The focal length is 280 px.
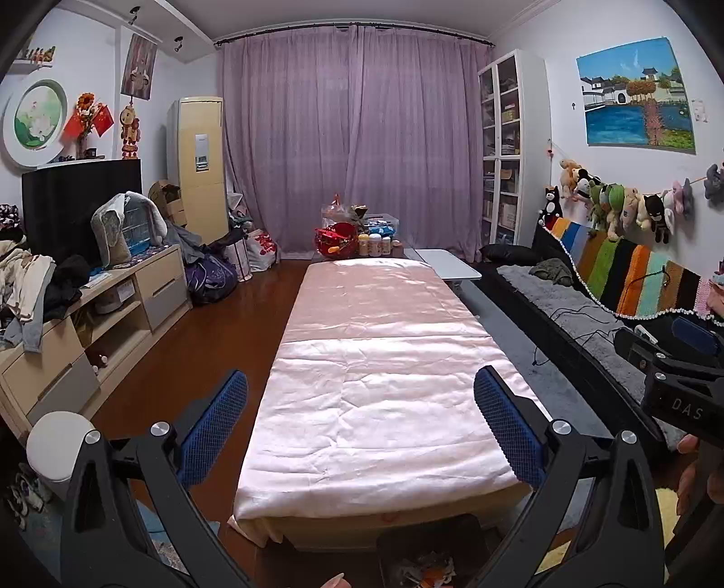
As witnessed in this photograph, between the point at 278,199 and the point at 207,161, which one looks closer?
the point at 207,161

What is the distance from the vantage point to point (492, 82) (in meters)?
1.806

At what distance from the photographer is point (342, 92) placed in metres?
2.084

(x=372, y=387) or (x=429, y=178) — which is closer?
(x=372, y=387)

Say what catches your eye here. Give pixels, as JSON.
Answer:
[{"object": "trash bin", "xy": [430, 559]}]

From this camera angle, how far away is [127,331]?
46.38 inches

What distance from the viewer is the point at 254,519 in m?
0.265

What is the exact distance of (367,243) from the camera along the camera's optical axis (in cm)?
134.0

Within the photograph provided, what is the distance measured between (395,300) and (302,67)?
8.113 ft

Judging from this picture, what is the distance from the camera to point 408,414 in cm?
44.7

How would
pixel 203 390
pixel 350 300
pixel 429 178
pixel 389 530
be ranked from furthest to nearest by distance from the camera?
pixel 429 178
pixel 203 390
pixel 350 300
pixel 389 530

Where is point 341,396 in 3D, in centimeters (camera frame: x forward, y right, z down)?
(49.2, -3.9, 19.5)

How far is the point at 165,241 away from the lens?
154.3cm

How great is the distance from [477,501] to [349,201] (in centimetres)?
245.1

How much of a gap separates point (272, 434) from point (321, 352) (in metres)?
0.248

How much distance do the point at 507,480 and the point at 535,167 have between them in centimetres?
219.8

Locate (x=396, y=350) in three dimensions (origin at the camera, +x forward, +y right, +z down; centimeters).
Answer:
(62.7, 7.7, 13.5)

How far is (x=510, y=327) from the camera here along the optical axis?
1.423 m
